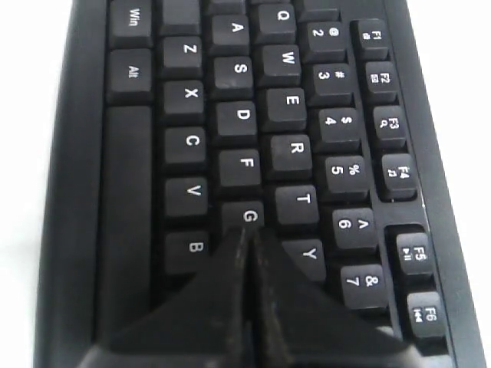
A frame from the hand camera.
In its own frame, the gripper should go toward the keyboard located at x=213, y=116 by 1.3 cm to the left and 4.3 cm up.
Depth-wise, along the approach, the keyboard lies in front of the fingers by 3.7 cm.
